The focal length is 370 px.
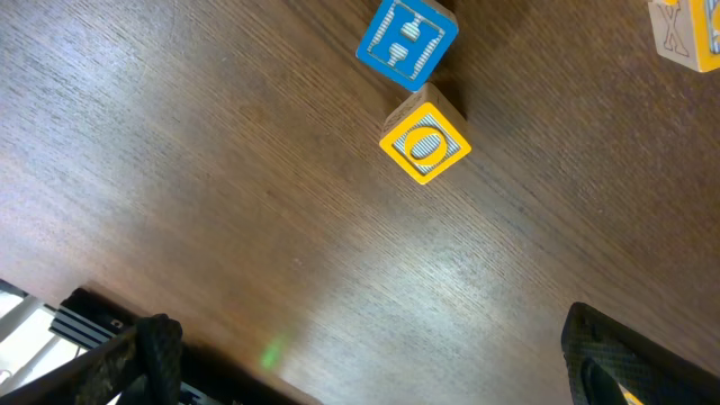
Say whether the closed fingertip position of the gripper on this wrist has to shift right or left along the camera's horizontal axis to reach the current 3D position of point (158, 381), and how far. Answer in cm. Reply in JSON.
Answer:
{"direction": "left", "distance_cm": 4.5}

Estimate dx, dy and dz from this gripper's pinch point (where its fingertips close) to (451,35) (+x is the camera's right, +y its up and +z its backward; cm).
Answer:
(3.5, 9.6, -4.1)

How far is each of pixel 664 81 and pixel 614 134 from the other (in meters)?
0.028

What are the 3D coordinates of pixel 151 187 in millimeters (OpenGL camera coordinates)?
(-142, 11, -247)

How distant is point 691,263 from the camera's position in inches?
8.14

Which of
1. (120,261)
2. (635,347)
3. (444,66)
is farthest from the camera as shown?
(120,261)

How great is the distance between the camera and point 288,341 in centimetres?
32.4

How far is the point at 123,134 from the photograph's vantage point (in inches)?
8.87

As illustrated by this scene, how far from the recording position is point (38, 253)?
0.315 m

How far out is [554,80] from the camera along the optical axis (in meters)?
0.166

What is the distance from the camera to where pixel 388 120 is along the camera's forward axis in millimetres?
178

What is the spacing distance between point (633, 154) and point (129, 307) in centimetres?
40.5

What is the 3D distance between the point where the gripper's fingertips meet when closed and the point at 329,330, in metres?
0.221

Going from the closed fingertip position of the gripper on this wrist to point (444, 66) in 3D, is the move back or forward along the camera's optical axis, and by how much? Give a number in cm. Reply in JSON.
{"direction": "forward", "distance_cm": 7.6}

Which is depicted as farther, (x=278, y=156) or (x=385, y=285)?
(x=385, y=285)

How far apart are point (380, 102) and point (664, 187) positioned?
0.496 ft

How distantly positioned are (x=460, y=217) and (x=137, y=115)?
0.660 feet

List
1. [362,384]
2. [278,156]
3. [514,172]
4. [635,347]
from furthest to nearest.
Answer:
[362,384] > [278,156] > [514,172] > [635,347]

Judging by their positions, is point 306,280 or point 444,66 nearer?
point 444,66

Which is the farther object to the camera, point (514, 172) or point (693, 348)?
point (693, 348)

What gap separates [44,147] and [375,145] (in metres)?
0.225

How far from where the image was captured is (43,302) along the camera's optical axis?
1.189 feet

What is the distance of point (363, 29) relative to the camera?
16.8cm

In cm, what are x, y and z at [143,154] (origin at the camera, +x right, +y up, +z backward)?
(-13.9, 3.1, -23.2)

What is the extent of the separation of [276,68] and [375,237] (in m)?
0.117

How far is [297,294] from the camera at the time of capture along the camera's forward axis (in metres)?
0.283

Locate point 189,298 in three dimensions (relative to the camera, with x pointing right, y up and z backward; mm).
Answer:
(-147, -82, -313)
